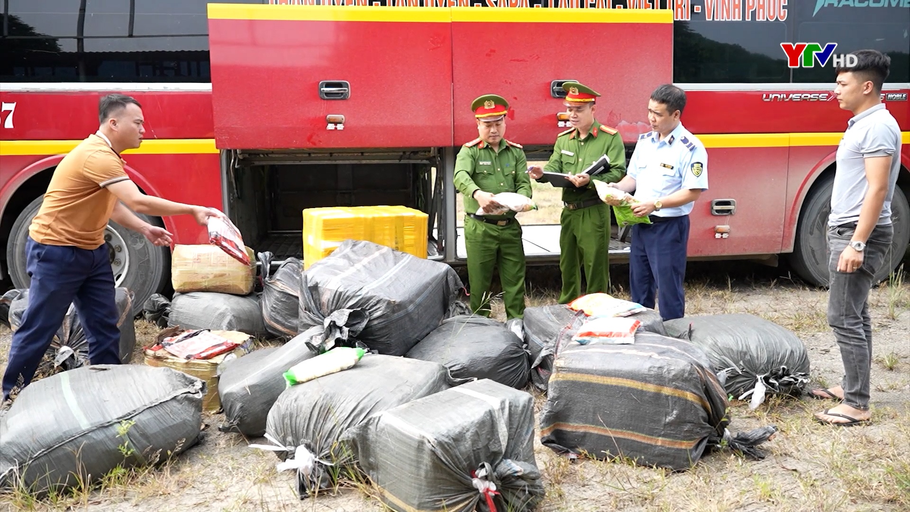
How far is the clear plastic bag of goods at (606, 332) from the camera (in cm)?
340.6
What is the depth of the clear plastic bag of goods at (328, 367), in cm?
323.4
